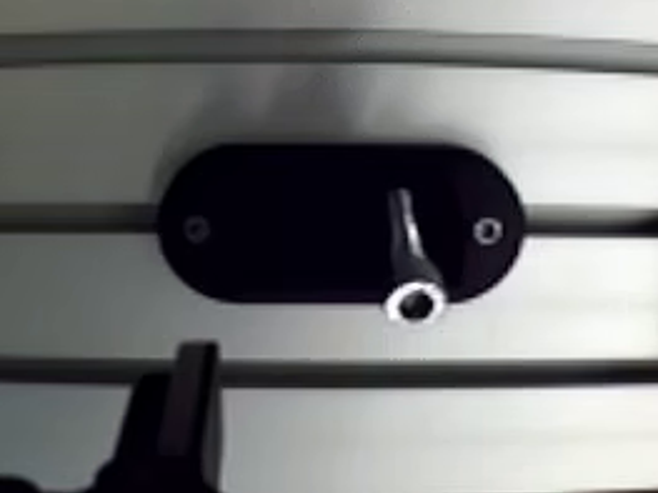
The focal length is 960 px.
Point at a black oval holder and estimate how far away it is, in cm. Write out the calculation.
Position in the image: (258, 226)
Edges: (156, 232), (524, 232)
Apparent size = 524 - 156 = 368 px
Real size ≈ 10.4 cm
Distance = focal length × real size / apparent size = 960 × 10.4 / 368 = 27.1 cm
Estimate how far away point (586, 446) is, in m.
0.303
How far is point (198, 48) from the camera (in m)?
0.270
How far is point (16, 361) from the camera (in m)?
0.300
